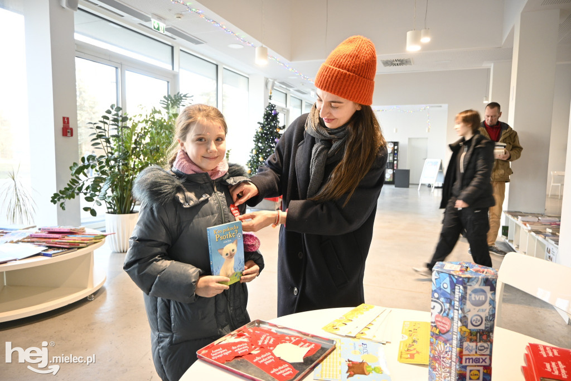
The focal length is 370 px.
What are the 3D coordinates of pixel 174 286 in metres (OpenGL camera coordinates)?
(-0.34, -0.29, -1.14)

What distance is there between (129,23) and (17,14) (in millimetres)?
1869

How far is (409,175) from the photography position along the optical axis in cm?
1567

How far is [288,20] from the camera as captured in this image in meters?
8.43

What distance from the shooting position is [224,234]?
1.16 m

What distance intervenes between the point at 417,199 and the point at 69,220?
9092 mm

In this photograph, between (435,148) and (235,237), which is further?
(435,148)

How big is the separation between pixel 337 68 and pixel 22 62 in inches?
194

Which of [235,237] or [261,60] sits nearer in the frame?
[235,237]

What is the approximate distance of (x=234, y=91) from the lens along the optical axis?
996cm

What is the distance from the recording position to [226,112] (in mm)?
9609

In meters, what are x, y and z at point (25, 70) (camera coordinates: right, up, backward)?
(-3.26, 1.50, -4.69)

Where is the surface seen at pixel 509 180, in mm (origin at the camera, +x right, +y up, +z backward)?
(3025, 139, -5055)

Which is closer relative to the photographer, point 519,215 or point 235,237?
point 235,237

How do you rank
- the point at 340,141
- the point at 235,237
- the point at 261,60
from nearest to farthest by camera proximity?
the point at 235,237 < the point at 340,141 < the point at 261,60

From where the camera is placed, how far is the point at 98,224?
6.08 metres

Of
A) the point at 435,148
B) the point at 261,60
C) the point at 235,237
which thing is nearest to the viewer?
the point at 235,237

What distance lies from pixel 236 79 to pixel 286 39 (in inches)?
85.8

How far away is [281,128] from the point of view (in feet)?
29.2

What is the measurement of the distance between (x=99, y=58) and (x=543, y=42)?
6518 mm

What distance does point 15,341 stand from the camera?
8.23 feet

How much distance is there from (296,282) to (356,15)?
7.81 metres

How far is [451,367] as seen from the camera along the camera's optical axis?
0.74m
